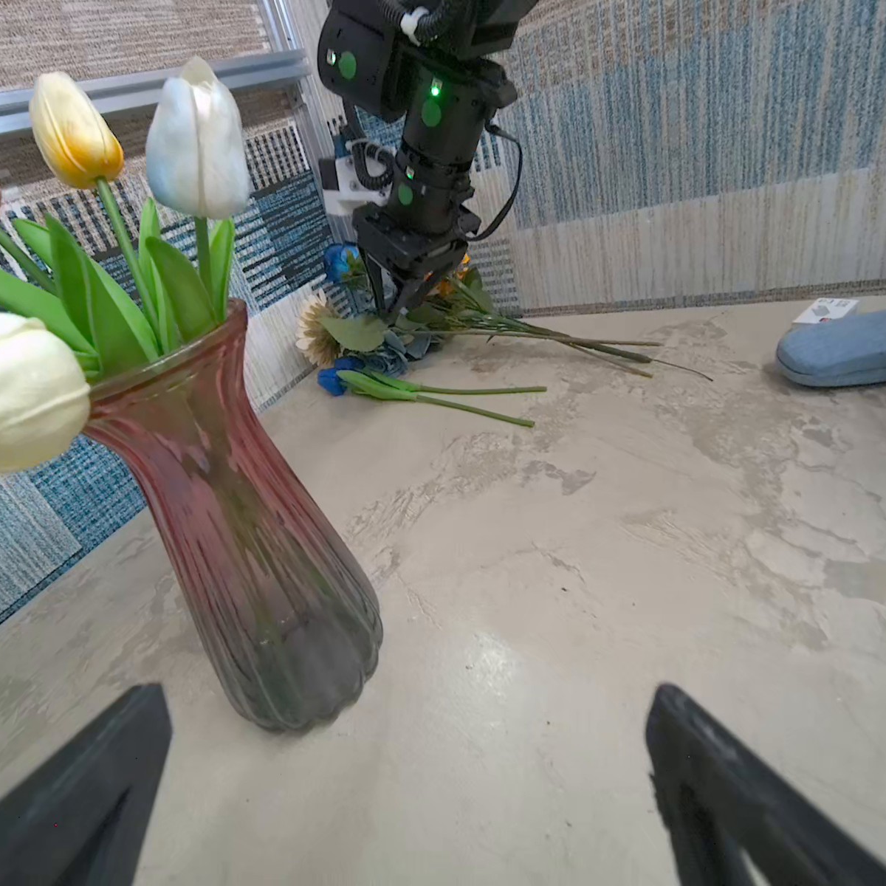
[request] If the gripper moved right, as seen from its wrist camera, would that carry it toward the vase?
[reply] No.
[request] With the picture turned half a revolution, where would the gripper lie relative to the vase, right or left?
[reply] Left.
